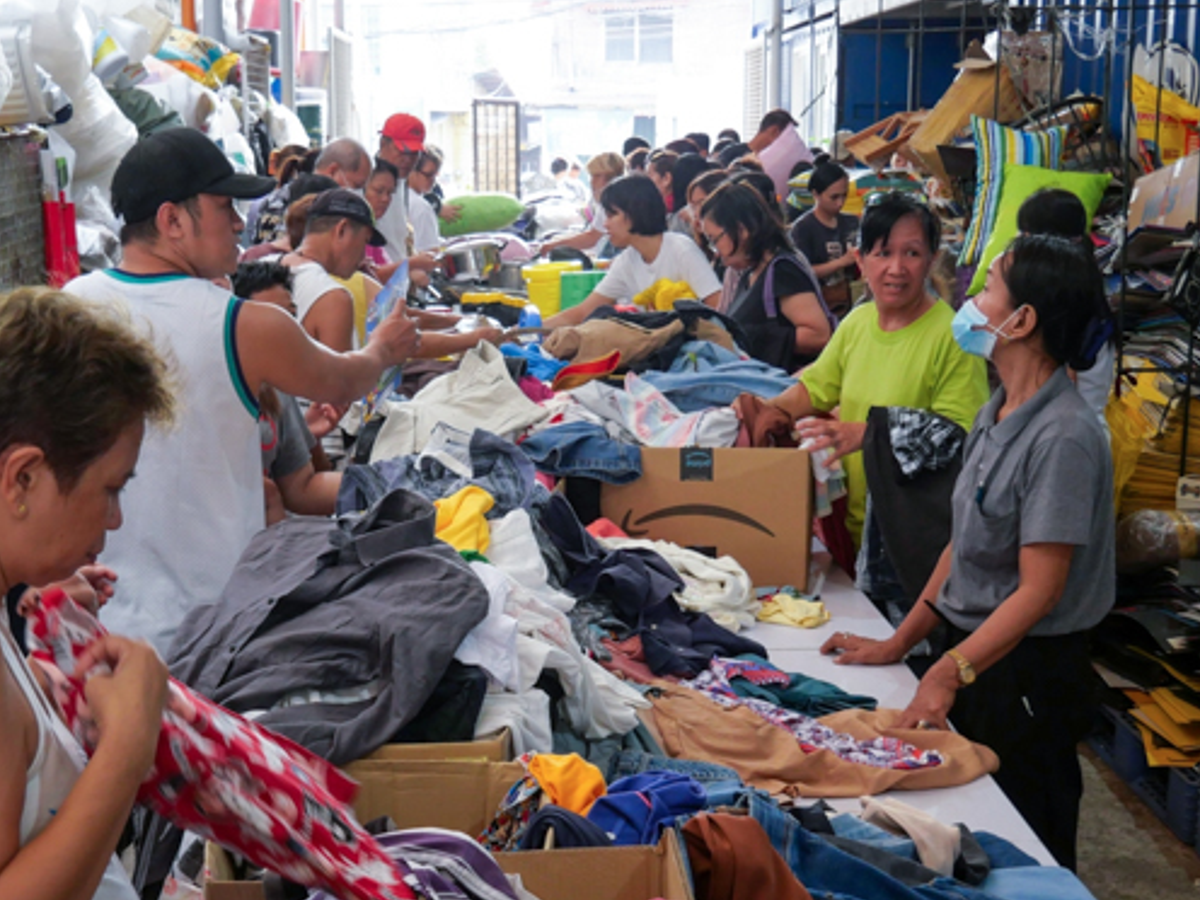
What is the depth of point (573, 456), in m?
4.078
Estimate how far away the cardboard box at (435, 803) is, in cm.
227.7
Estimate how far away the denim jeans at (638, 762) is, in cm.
260.5
